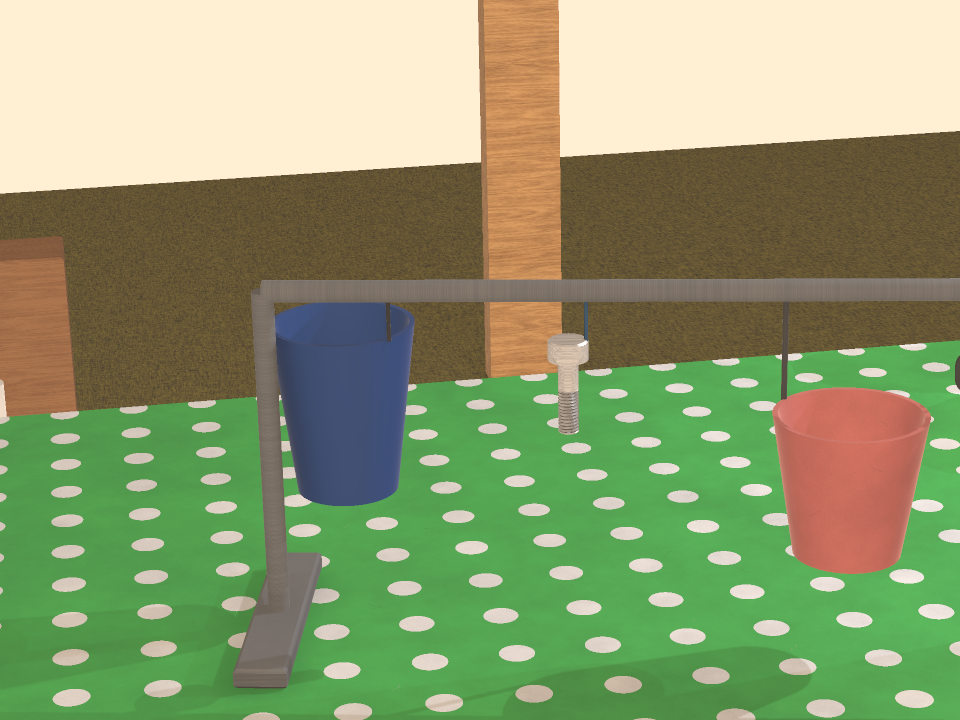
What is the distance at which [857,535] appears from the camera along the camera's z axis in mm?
1255

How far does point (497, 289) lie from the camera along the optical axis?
1276 mm

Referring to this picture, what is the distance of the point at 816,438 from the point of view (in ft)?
4.05

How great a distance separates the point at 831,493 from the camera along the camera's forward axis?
1.25 metres

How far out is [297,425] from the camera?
4.328 ft

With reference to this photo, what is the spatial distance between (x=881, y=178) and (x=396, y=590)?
14.874 feet

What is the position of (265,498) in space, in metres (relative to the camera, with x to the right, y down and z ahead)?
(-0.123, 0.079, 1.326)

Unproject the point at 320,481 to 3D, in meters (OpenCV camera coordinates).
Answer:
(-0.091, 0.070, 1.327)

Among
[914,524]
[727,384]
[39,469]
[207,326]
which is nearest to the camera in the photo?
[914,524]

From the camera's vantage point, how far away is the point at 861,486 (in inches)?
48.82

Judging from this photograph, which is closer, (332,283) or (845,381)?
(332,283)

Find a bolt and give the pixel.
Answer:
[568, 363]

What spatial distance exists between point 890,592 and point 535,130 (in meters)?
2.95

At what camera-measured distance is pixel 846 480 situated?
123.9 cm

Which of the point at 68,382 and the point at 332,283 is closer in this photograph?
the point at 332,283

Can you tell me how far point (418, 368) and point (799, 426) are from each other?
3232 millimetres

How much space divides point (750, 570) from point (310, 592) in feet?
0.88

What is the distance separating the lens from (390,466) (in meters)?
1.33
